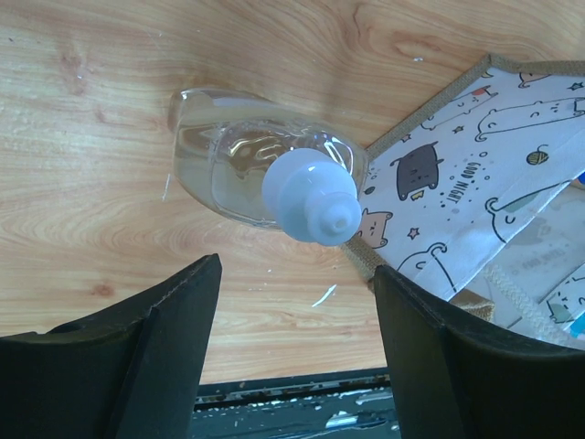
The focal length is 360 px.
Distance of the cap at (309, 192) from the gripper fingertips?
The fingertips are 4.7 cm from the cap at (309, 192).
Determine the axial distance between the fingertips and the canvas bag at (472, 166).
About 10.6 cm along the axis.
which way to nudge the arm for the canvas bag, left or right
Right for the canvas bag.
